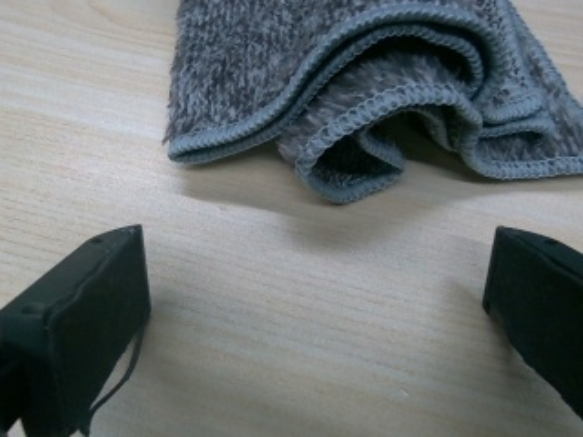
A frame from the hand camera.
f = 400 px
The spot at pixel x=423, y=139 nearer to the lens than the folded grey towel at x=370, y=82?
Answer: nope
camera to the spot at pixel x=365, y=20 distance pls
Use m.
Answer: 0.086 m
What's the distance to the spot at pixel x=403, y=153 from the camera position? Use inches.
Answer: 4.9 in
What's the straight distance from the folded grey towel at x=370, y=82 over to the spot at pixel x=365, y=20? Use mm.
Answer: 13 mm
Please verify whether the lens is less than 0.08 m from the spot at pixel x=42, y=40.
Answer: nope
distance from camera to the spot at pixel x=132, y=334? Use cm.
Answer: 7.8 cm
